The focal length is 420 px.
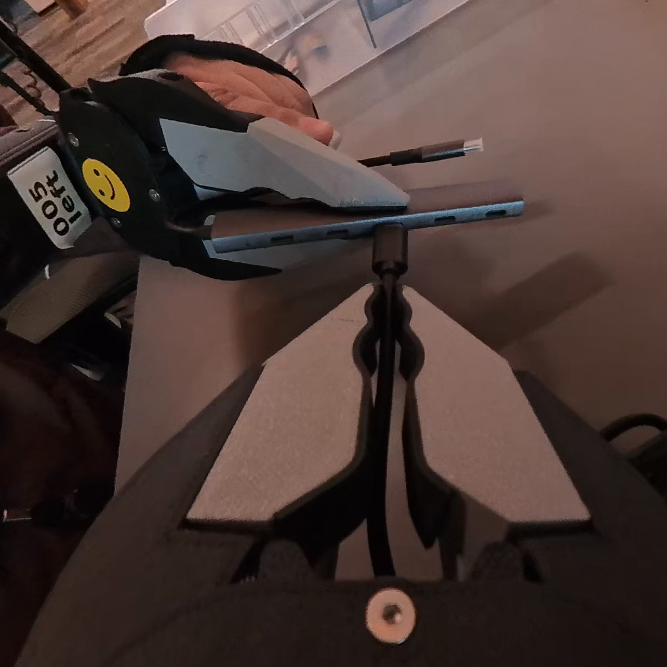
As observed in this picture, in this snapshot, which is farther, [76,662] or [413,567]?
[413,567]

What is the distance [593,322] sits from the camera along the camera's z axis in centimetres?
16.9

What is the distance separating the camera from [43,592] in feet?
1.016

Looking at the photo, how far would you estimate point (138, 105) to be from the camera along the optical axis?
175mm

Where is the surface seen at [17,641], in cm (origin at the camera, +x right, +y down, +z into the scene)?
(-19.1, 19.1, 29.2)

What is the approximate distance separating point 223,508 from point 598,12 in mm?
353

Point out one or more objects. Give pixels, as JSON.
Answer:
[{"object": "usb-c cable", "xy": [384, 423]}]

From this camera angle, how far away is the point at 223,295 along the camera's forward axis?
29.3 cm

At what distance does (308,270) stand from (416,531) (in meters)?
0.163

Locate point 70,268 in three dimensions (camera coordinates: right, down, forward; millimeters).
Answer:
(-290, -74, 518)

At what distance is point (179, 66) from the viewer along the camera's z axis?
20.9 cm

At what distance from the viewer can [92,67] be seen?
3.398 metres

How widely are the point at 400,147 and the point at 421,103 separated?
43 millimetres

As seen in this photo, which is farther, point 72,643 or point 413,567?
point 413,567

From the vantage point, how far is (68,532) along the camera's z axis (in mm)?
335

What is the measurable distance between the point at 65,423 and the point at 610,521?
411 millimetres

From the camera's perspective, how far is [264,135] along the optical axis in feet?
0.515
